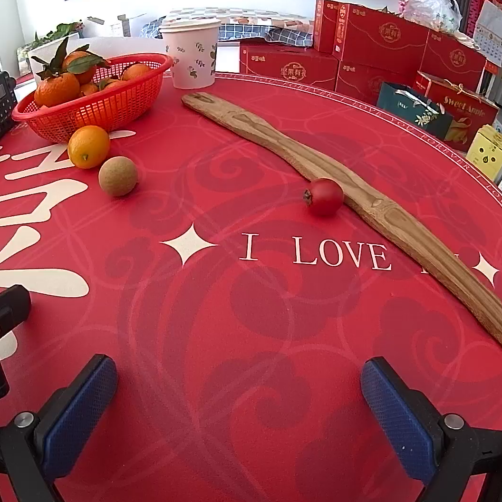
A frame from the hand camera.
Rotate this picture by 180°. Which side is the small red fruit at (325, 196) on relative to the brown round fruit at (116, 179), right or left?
left
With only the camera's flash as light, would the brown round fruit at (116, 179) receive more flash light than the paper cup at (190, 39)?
yes
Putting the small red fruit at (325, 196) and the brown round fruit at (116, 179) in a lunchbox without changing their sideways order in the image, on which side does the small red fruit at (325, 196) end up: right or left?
right
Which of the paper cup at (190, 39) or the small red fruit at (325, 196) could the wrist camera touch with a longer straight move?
the paper cup
